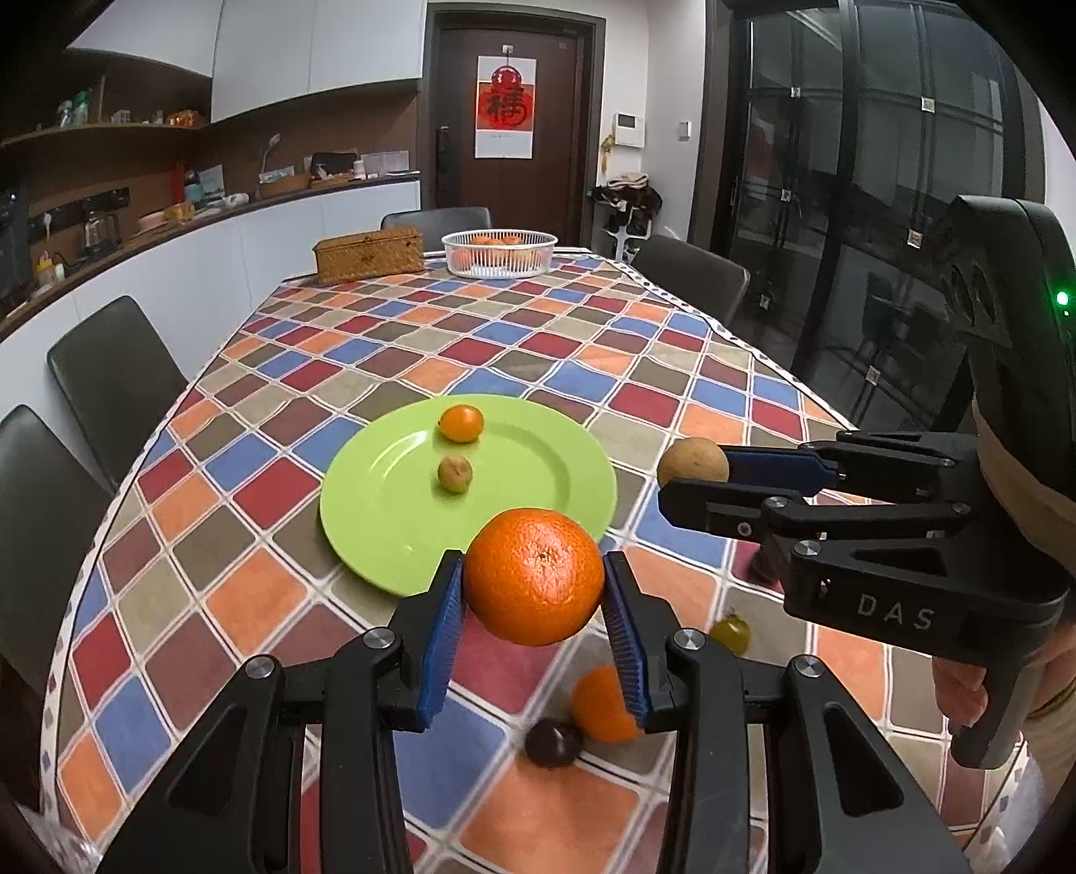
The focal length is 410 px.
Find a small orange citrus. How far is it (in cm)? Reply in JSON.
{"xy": [532, 569], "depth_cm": 10.4}
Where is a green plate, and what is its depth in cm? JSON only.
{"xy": [390, 523], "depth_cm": 27.6}
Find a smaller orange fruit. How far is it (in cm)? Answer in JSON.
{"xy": [599, 711], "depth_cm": 16.1}
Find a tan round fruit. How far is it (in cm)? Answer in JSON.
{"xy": [693, 456], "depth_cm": 14.7}
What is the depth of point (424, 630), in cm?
8.5
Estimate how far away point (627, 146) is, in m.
1.823
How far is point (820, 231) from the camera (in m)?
1.096
